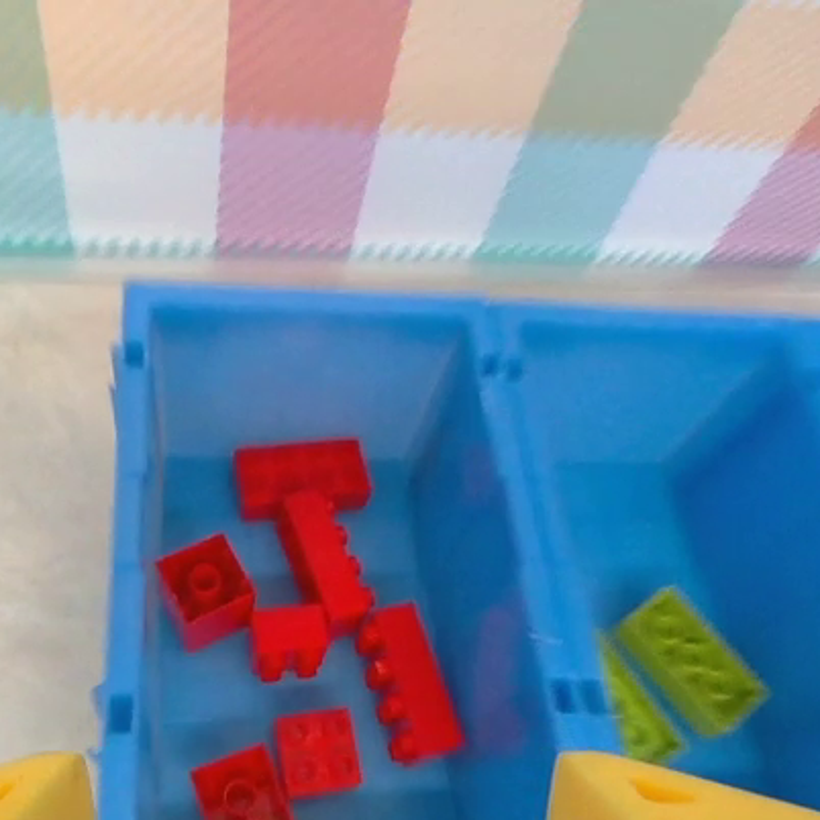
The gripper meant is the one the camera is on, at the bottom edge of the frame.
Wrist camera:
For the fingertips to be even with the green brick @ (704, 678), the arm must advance 9 in.
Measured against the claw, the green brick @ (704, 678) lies right.
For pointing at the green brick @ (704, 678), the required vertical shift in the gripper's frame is down.
